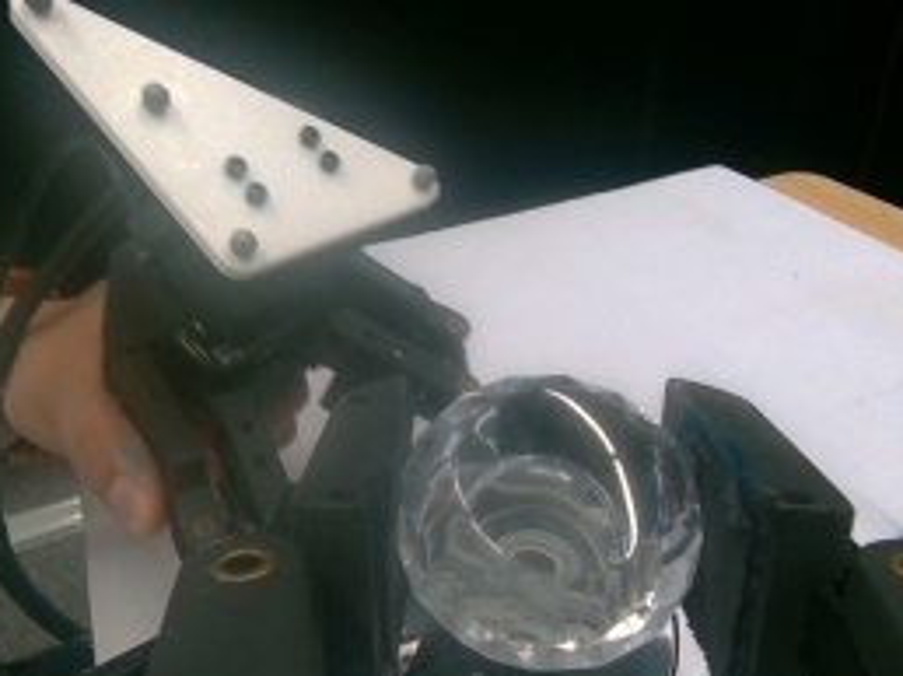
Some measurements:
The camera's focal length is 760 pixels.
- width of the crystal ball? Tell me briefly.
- The crystal ball: about 3.3 centimeters.
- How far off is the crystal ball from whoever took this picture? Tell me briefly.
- Roughly 8.6 centimeters from the viewpoint.
